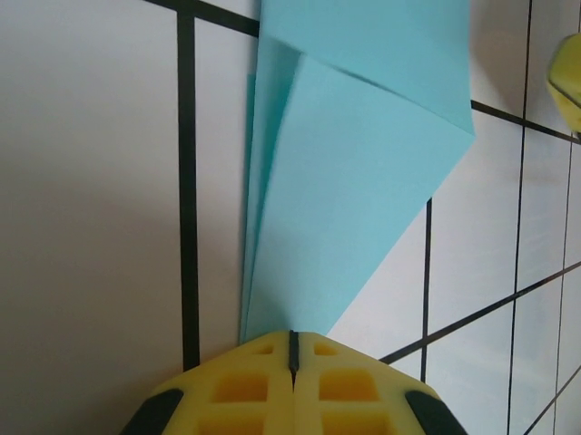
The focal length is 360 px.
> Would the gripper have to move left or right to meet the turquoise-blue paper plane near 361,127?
right
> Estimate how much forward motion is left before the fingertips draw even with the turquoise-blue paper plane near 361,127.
1.7 in
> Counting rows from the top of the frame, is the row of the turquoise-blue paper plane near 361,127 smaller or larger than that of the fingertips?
smaller
